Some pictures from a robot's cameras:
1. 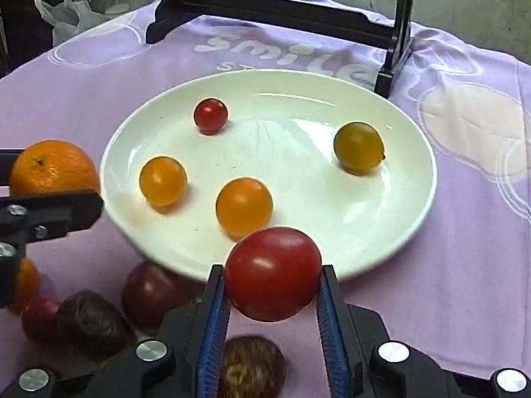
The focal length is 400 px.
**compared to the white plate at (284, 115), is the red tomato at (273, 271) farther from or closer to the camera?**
closer

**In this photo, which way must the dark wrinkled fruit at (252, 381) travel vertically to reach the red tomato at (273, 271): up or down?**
up

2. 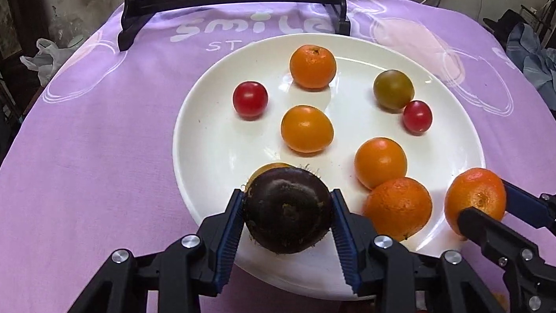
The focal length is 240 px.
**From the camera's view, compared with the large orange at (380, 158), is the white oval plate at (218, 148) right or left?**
left

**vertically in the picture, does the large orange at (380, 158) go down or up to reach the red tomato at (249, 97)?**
up

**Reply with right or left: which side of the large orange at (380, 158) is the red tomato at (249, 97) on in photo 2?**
left

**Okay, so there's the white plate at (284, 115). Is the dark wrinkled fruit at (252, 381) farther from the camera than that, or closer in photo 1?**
closer

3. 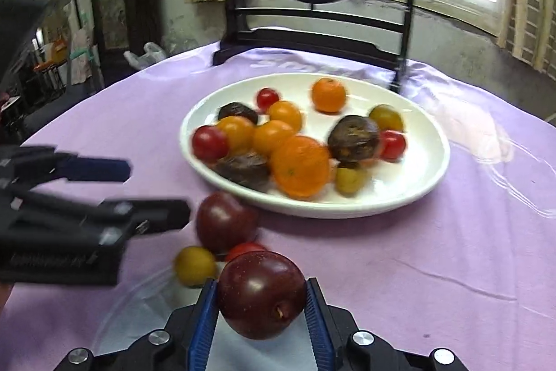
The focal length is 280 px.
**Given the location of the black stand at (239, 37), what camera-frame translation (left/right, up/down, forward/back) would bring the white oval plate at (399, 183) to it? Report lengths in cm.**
16.5 left; 34.9 up; 28.5 forward

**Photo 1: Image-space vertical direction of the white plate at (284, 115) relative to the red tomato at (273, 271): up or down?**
up

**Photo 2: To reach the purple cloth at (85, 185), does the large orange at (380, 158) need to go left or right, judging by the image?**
left

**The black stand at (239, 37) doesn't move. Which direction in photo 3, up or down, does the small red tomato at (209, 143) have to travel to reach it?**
up

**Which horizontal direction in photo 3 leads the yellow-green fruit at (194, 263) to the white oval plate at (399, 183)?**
right

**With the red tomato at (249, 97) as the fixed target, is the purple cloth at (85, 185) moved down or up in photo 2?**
up

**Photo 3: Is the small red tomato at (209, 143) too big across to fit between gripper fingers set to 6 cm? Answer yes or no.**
No

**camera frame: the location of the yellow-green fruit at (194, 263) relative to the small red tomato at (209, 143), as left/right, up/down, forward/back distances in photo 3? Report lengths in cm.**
0.1 left; 8.4 down; 4.4 back

